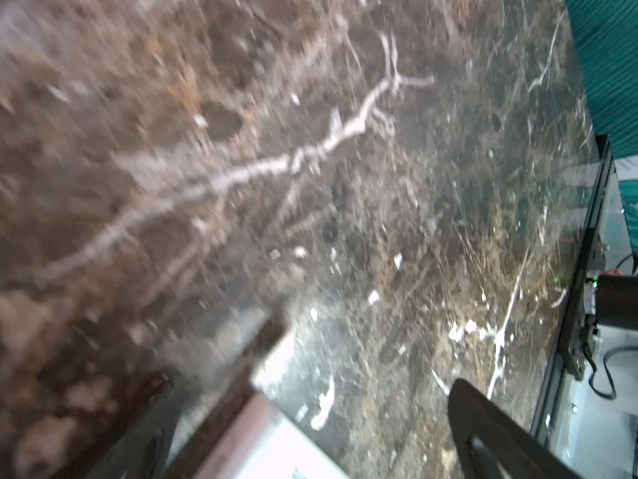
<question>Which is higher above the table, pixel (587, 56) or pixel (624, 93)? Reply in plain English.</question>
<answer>Of pixel (587, 56) and pixel (624, 93), pixel (624, 93) is higher.</answer>
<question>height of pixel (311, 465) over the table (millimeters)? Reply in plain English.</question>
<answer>Pixel (311, 465) is 16 mm above the table.</answer>
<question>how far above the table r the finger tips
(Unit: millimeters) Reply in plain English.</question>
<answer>To bring its tips level with the table, the hand must descend 30 mm.</answer>
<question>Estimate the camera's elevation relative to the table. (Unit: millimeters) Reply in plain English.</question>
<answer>The camera is 110 mm above the table.</answer>
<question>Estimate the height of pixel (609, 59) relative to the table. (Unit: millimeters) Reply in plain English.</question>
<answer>Relative to the table, the height of pixel (609, 59) is 20 mm.</answer>
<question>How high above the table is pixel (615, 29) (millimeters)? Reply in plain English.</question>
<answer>Pixel (615, 29) is 31 mm above the table.</answer>
